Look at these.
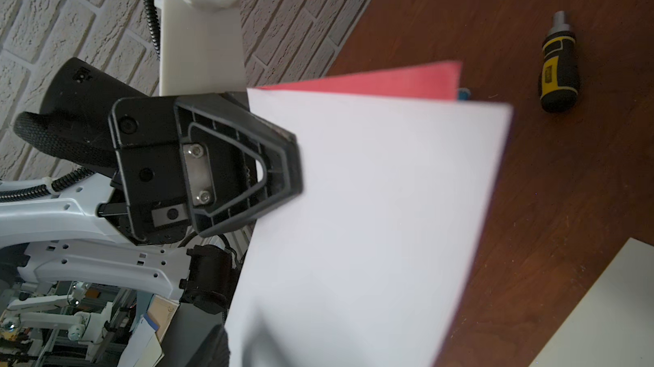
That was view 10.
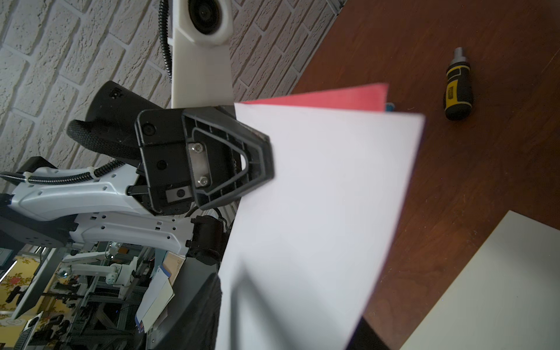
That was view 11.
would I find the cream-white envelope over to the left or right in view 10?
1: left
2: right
2: right
